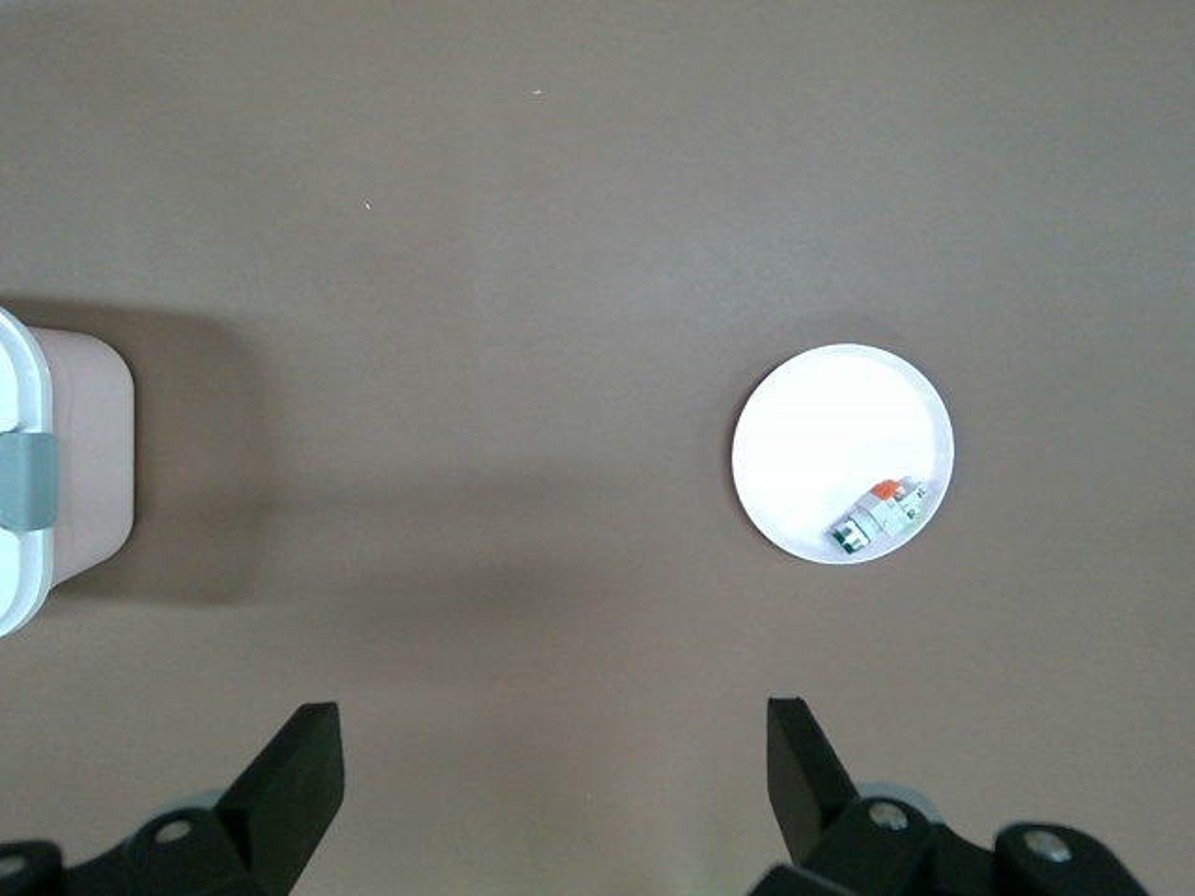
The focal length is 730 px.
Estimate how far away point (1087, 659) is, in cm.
63.4
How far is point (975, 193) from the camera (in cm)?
59.0
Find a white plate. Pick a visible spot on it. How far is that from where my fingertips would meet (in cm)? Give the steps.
Where the fingertips would meet: pixel (554, 713), depth ≈ 16.4 cm
White plate: pixel (844, 419), depth ≈ 60.8 cm
Ahead = object depth - fingertip depth = 60.8 - 16.4 = 44.4 cm
Right of the fingertips ≈ 21.5 cm
Down from the fingertips ≈ -8.6 cm
Straight-line distance = √(ahead² + right² + down²) = √(44.4² + 21.5² + (-8.6)²) = 50.1 cm
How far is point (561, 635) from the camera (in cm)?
63.7
